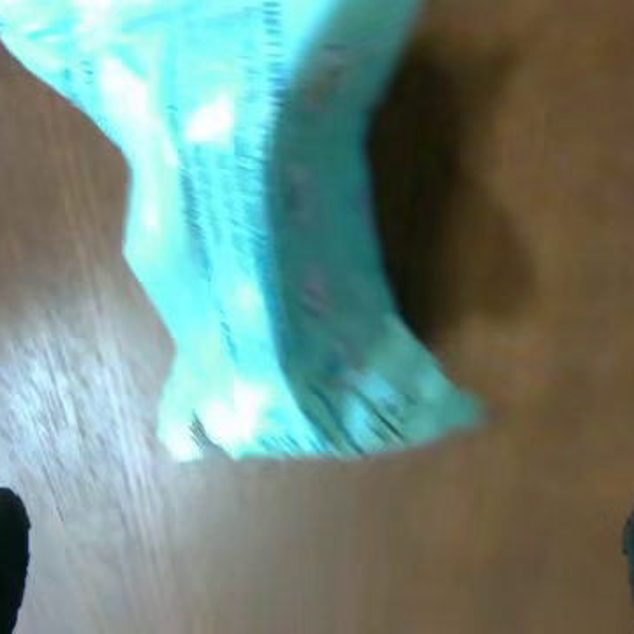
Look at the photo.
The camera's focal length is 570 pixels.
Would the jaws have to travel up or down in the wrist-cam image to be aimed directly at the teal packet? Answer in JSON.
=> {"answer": "up"}
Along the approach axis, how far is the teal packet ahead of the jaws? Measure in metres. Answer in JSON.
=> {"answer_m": 0.017}
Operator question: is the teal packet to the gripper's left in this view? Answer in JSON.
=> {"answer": true}
